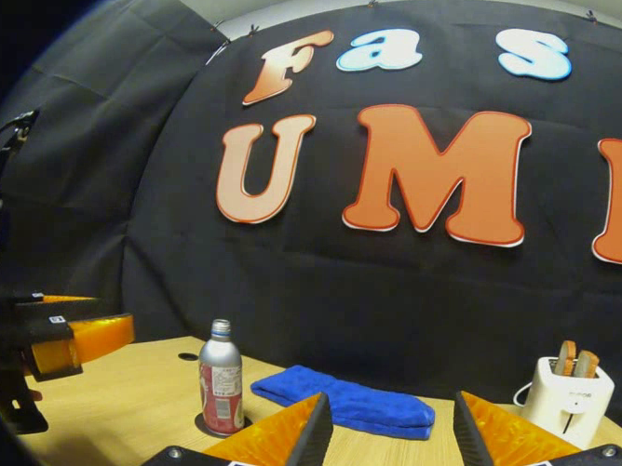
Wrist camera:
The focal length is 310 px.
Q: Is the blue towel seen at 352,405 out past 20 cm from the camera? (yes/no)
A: Yes.
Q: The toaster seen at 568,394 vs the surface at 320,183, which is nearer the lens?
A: toaster seen at 568,394
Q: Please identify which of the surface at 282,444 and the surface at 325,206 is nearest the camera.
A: surface at 282,444
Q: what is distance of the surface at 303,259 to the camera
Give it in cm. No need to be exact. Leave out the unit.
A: 67
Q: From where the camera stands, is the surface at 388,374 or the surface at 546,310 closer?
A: surface at 546,310
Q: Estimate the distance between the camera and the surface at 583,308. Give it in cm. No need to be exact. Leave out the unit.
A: 38
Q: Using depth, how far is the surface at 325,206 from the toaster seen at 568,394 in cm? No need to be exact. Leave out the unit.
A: 60
